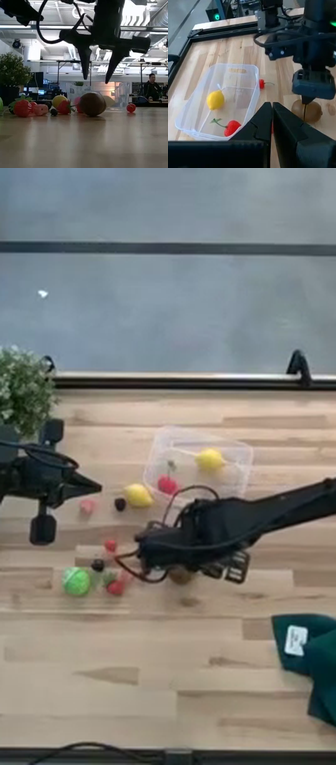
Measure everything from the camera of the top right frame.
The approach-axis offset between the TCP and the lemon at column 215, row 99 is 0.28 m.
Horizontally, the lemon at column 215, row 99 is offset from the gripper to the left.
